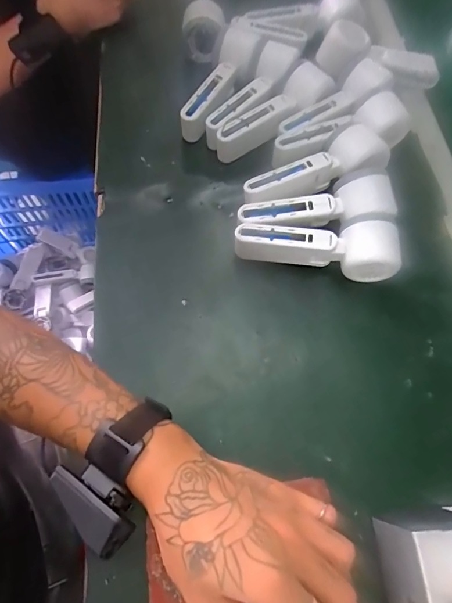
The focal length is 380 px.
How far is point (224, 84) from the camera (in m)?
0.452
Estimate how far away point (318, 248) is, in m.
0.375
